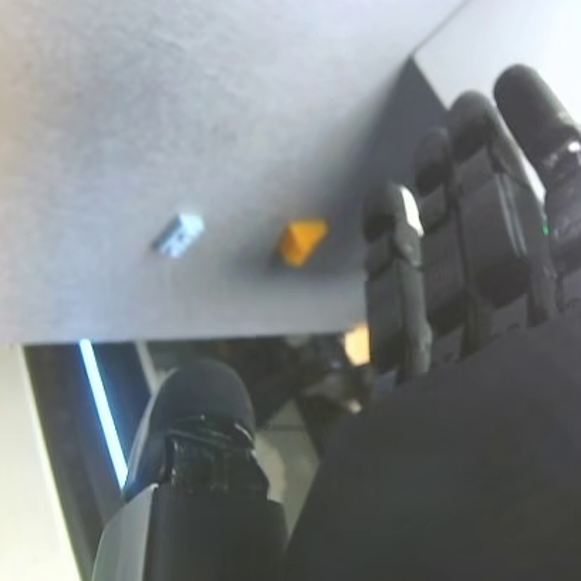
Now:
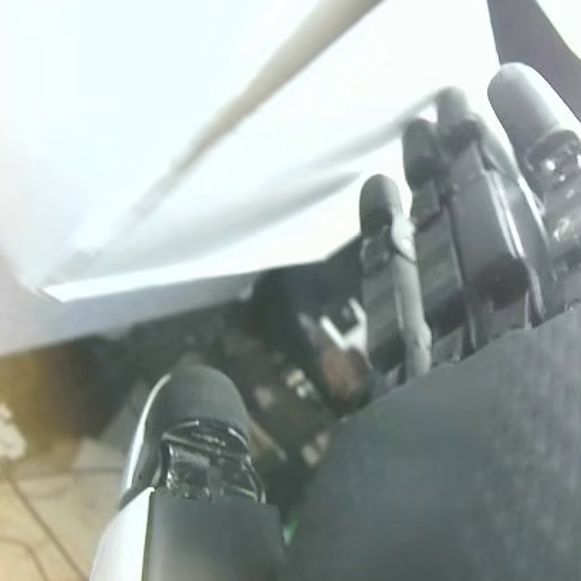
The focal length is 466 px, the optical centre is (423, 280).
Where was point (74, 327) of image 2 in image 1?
[342, 325]
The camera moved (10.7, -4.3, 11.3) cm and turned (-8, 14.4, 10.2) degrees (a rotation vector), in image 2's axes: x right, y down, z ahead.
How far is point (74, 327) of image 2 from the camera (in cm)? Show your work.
In image 1: (342, 325)
Lens distortion: small
With the camera's turn undone = (342, 325) rotated by (8, -14.4, -10.2) degrees = (219, 286)
Shift in x = 219 - 74 = 145 px
Pixels from centre = 219 - 423 = -204 px
Depth = (focal length * move right - pixels from centre * move ahead) / shift = (466 * 10.7 - (-204) * 11.3) / 145 = (4986.2 - (-2305.2)) / 145 = 7291.4 / 145 = 50.3 cm
